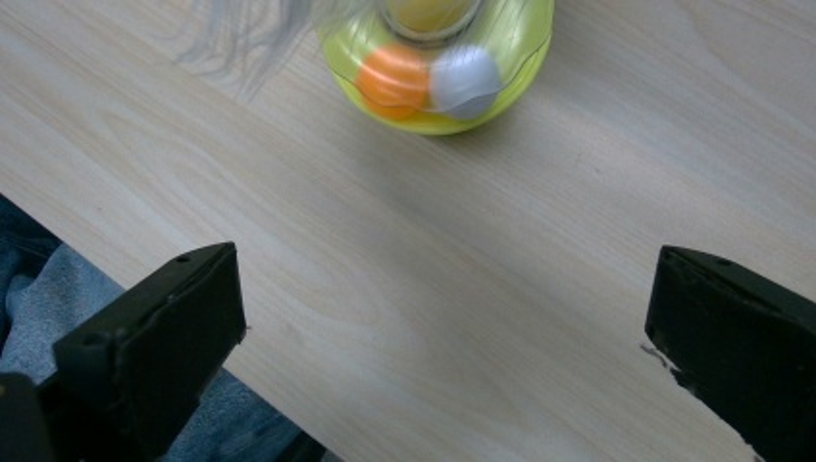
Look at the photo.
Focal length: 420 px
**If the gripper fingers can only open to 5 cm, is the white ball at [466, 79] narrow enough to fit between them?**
Yep.

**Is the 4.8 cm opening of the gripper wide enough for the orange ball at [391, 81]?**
Yep.

